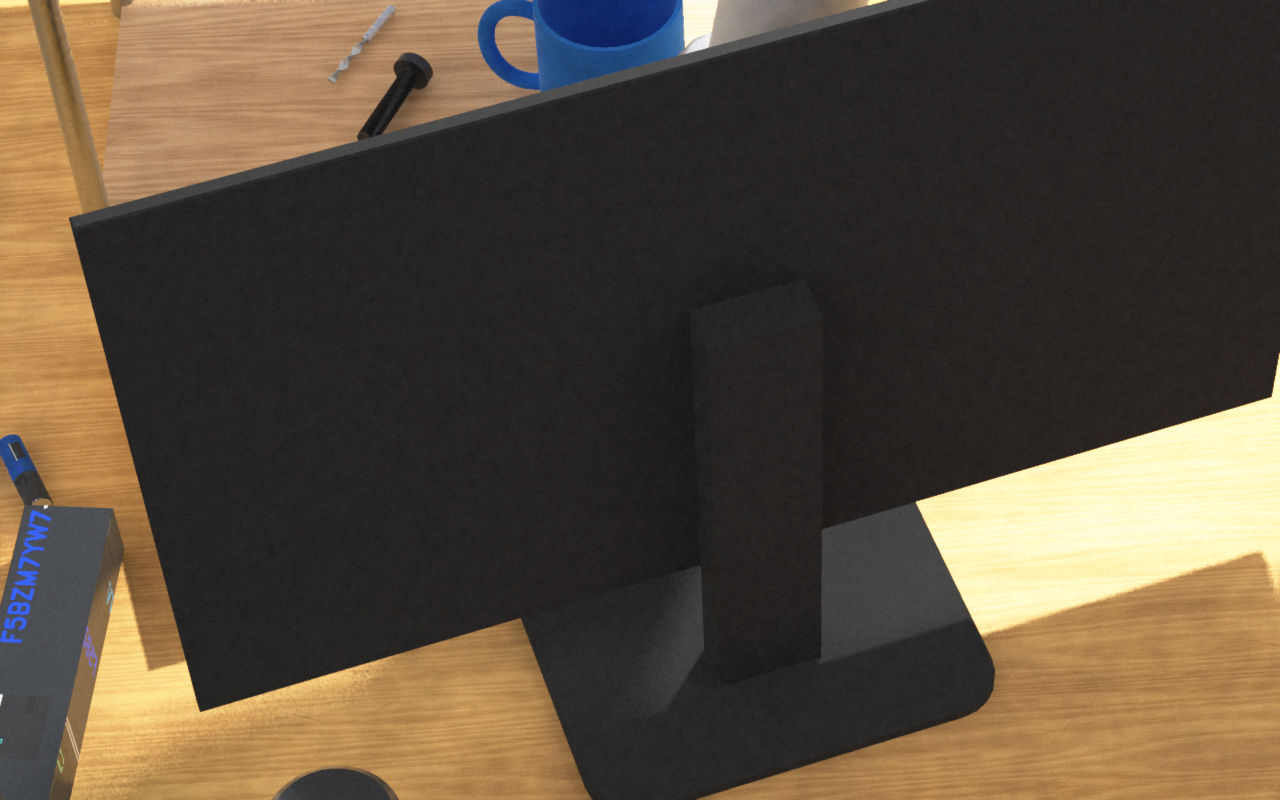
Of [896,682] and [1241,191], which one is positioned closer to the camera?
[1241,191]

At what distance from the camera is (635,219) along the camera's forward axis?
55.41 inches

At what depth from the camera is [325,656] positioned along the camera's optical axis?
5.166 ft

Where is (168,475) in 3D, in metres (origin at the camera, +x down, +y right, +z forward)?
(0.033, -0.209, 1.435)

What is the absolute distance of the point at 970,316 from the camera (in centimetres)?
153.7

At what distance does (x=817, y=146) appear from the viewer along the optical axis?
1.41 m

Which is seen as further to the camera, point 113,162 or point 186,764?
point 113,162

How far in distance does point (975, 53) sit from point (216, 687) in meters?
0.48

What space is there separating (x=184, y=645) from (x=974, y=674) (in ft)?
1.33

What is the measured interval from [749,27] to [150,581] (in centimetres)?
43.6

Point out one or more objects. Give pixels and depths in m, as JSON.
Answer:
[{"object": "bolt", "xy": [405, 81], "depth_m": 1.916}]

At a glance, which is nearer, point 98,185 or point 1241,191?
point 1241,191

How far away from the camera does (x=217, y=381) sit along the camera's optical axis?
4.589 feet

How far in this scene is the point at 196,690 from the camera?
61.48 inches

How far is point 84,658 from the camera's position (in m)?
1.66

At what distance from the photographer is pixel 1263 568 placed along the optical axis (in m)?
1.70

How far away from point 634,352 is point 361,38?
1.805 feet

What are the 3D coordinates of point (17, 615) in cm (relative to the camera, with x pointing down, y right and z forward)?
(11.1, -32.1, 167.0)
